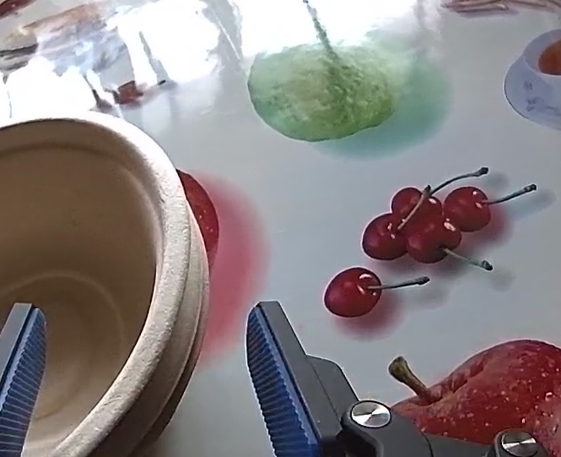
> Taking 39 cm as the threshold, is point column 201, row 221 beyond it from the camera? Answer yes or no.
No.
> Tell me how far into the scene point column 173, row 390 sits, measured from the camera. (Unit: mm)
105 mm.
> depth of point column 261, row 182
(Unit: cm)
20.1 cm.
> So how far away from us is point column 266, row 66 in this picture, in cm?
24.4 cm.
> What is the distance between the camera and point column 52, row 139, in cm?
14.9 cm.
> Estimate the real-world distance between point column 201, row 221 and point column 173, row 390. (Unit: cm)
9.7 cm.
